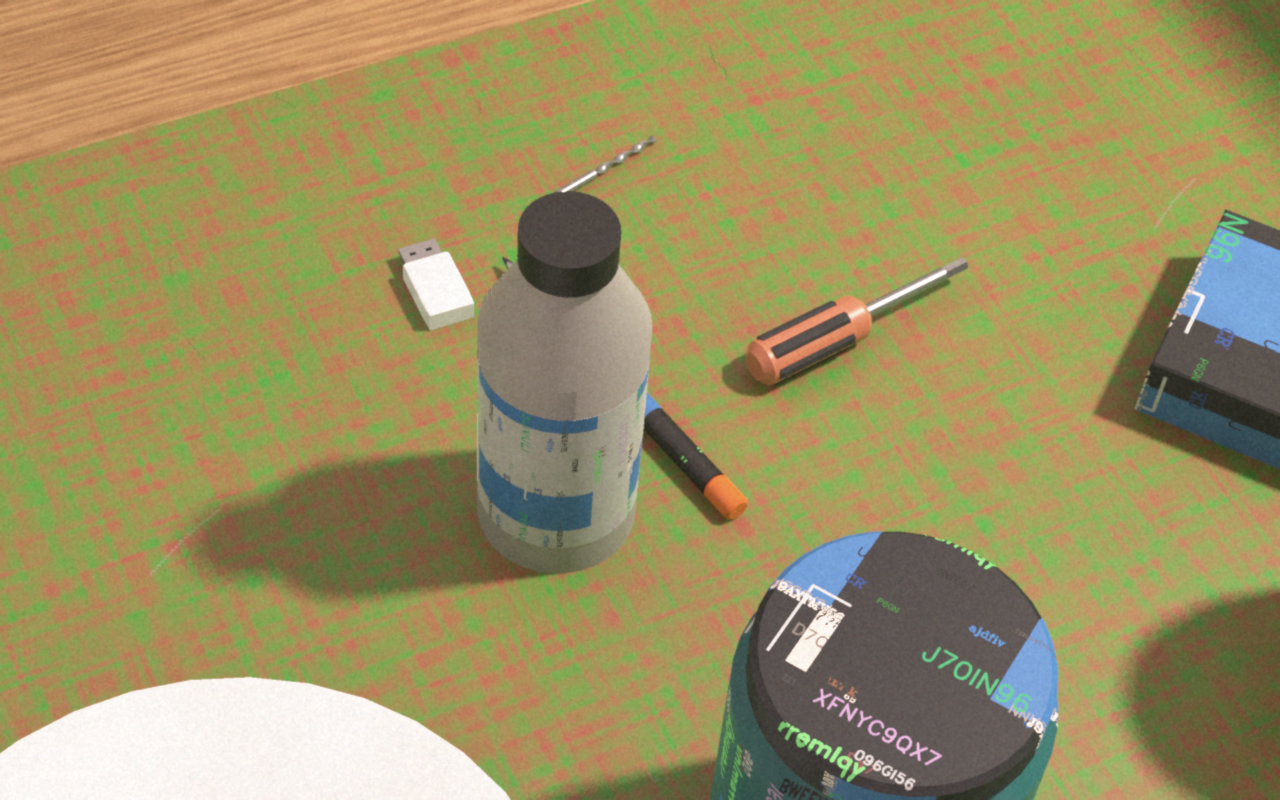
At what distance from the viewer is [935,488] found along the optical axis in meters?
0.804

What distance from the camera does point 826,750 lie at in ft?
1.969

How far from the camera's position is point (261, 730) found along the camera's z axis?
28.20 inches

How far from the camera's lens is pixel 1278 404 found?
2.627ft

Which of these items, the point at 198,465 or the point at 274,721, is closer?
the point at 274,721

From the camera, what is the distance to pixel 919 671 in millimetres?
616

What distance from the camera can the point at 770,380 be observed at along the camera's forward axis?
819mm

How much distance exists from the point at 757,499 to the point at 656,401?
0.174 ft

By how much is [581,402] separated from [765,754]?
0.135 m

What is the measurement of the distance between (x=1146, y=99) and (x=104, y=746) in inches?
18.79

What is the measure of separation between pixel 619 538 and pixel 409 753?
0.109m

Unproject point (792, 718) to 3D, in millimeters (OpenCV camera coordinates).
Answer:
(39, 82, 605)

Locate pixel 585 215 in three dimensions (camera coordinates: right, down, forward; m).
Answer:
(-0.016, -0.054, 0.684)

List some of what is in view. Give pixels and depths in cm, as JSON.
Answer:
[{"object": "bottle", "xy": [561, 390], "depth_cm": 69.8}, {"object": "screwdriver", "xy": [828, 330], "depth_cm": 82.3}]

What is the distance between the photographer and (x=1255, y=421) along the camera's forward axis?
806 mm

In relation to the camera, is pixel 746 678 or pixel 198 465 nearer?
pixel 746 678

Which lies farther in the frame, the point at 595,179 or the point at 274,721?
the point at 595,179

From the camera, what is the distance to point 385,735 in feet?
2.345
